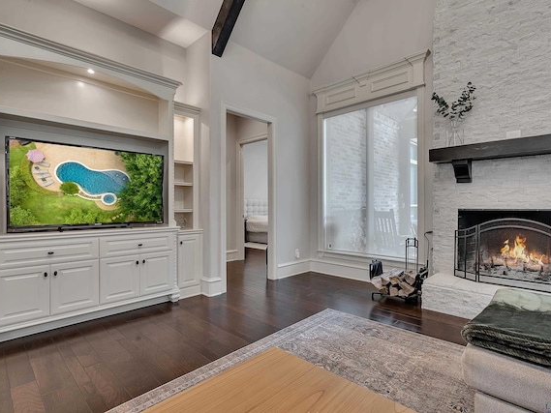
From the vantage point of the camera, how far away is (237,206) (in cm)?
645

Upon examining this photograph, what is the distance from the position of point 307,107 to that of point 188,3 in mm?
2407

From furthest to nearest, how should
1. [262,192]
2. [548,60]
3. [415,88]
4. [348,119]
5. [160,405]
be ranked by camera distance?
[262,192] → [348,119] → [415,88] → [548,60] → [160,405]

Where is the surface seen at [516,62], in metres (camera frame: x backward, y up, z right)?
(-3.10, 1.49, 2.49)

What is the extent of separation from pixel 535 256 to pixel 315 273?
290 centimetres

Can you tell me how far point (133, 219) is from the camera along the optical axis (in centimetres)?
357

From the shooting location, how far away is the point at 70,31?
3396mm

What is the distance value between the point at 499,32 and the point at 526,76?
586mm

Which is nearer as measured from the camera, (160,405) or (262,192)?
(160,405)

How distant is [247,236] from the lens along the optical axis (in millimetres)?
8069

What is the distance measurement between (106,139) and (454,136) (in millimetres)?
3970

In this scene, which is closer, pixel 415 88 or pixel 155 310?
pixel 155 310

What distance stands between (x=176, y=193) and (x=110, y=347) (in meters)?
2.15

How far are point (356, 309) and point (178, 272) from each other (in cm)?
217

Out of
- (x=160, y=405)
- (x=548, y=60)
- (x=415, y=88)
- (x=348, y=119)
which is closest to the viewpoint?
(x=160, y=405)

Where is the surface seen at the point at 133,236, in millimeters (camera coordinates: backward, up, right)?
(-3351, -329, -1549)

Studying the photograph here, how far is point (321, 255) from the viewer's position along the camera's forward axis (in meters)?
5.13

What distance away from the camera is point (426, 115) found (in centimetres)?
391

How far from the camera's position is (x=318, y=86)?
517 centimetres

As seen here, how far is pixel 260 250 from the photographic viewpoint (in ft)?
24.9

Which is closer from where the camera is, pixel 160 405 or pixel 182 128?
pixel 160 405

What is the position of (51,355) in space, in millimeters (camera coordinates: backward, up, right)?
(-2373, -1147, -1717)

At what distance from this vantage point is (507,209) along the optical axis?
10.3 feet
